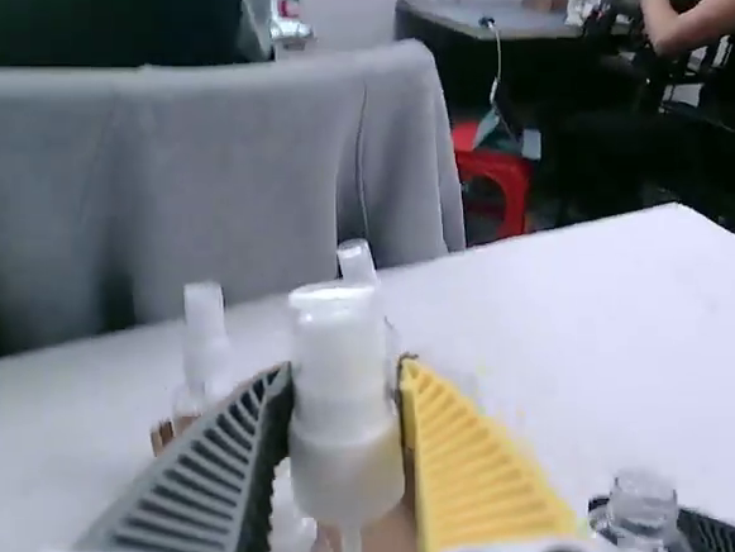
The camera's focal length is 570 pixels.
<question>Estimate the distance from the camera to the spot at pixel (47, 469). Tell me briefly.</question>
<answer>Looks like 14.9 inches.</answer>
<question>Distance of the spot at pixel (197, 252) from the lens? Answer in a sentence.</question>
<answer>The spot at pixel (197, 252) sits about 20.1 inches away.</answer>
<question>How far is the spot at pixel (129, 539) from where the picture was taken? Answer in a sentence.</question>
<answer>I'd estimate 3.1 inches.</answer>
<question>Which lies at a shorter distance from the camera: the spot at pixel (525, 434) or the spot at pixel (423, 9)? Answer in a sentence.</question>
<answer>The spot at pixel (525, 434) is closest.</answer>
<question>How much is the distance from the spot at pixel (47, 469) to the spot at pixel (423, 9)? Tell me briefly.</question>
<answer>92.7 inches or so.</answer>
<question>is the spot at pixel (285, 104) further away than 46 inches from cam</question>
<answer>no</answer>
<question>Estimate the real-world distance between the spot at pixel (596, 313) and the spot at pixel (197, 252). Tell me briefly.</question>
<answer>15.4 inches or so.</answer>
<question>Tell me the distance between the camera and the spot at pixel (596, 313). Tell me briefly.</question>
<answer>22.6 inches or so.</answer>
